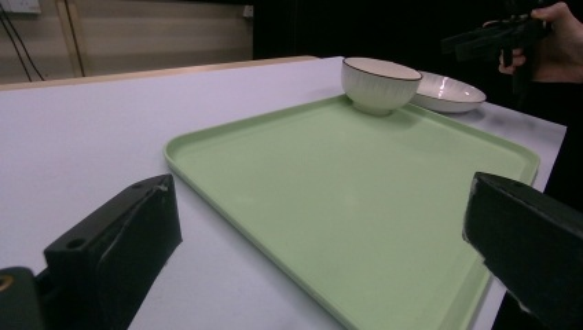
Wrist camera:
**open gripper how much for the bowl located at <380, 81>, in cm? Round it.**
10

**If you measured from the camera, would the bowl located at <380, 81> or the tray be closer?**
tray

